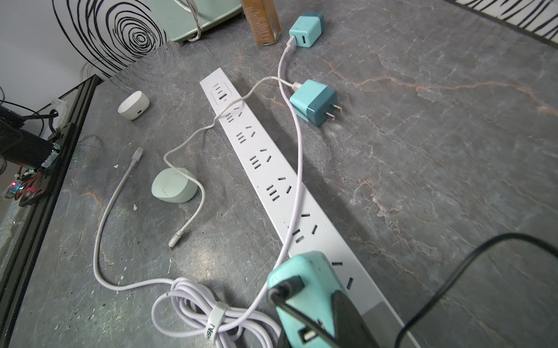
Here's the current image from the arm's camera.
How much further away from here is the spot at (x=200, y=181) than the spot at (x=475, y=255)? I need it in inches. Digits only.
3.6
dist the spot at (x=196, y=207) to the spot at (x=200, y=181)? I need it in inches. Digits only.
1.3
i need the depth for the spot at (x=162, y=248)
I need it in inches. Digits only.
9.3
The spot at (x=475, y=255) and the spot at (x=162, y=248): distance? I need it in inches. Digits only.
12.6
What is the depth value of the spot at (x=224, y=85)? I need it in inches. Digits only.
12.7
